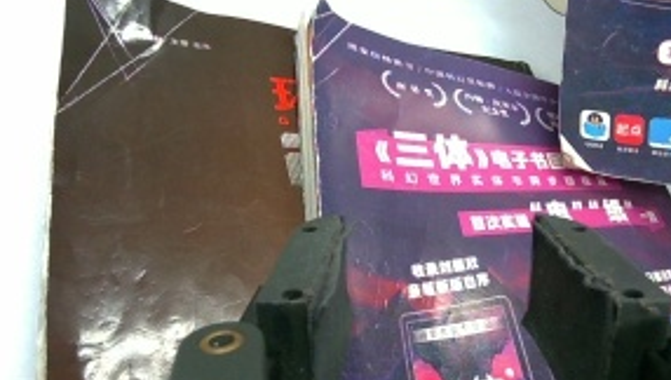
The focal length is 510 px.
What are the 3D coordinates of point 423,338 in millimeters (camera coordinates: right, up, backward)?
(26, -44, -145)

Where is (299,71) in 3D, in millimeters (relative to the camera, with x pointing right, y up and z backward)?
(-13, 44, -198)

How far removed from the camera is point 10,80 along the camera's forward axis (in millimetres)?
167

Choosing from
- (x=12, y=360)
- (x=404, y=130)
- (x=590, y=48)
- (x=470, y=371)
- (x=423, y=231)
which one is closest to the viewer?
(x=12, y=360)

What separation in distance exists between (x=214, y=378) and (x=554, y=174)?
0.593ft

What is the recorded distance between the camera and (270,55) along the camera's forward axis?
0.20 m

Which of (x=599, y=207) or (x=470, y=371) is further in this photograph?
(x=599, y=207)

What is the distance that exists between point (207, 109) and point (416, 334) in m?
0.10

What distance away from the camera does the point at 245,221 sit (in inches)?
6.27

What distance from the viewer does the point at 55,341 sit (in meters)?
0.12

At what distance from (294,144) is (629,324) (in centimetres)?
13.4

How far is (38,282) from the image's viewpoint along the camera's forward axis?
0.435ft

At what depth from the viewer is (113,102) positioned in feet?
0.55

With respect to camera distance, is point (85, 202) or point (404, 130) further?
point (404, 130)

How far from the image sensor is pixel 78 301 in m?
0.13

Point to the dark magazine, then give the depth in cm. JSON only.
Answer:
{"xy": [172, 193], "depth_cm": 15.7}

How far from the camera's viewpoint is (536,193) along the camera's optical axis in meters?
0.20

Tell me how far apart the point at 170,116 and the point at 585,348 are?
14.3 centimetres
